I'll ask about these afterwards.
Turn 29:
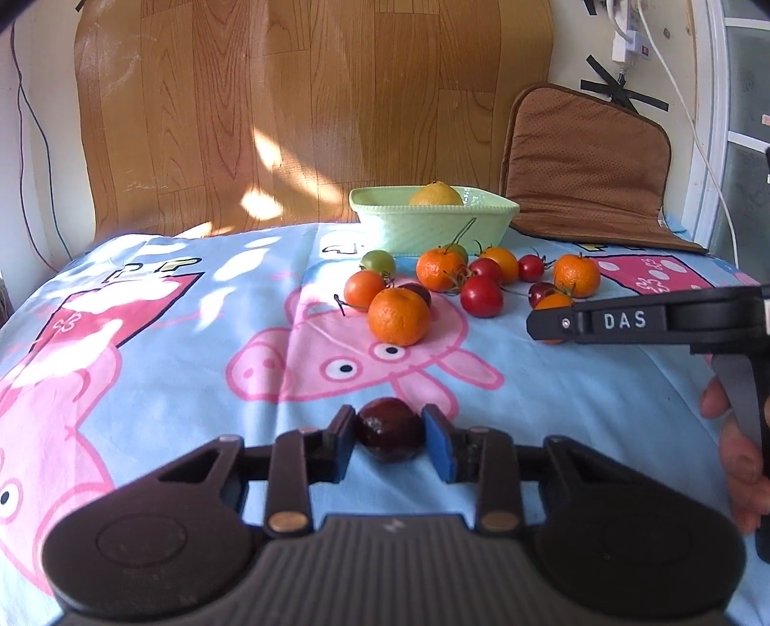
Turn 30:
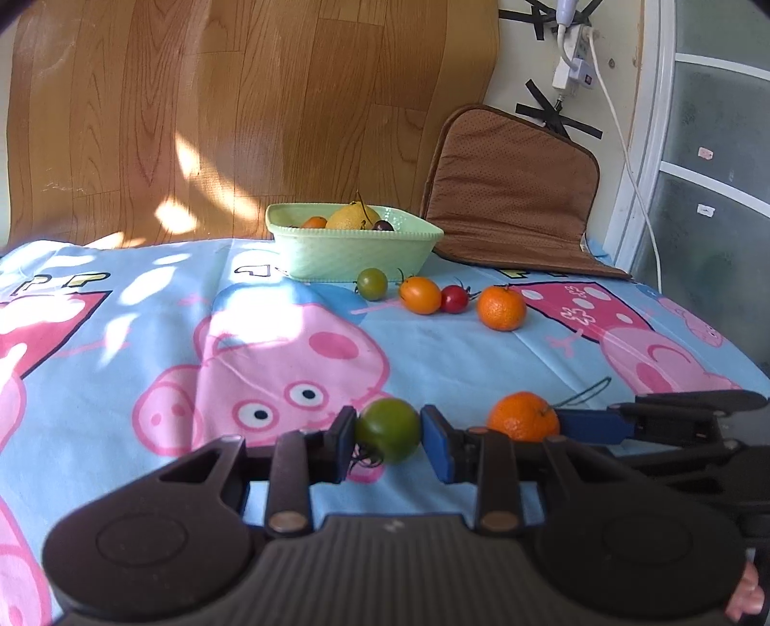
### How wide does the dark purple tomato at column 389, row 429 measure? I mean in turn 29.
1.2 in

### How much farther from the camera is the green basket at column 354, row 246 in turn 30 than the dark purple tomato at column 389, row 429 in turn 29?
7.0 in

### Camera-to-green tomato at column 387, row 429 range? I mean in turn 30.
5.5 in

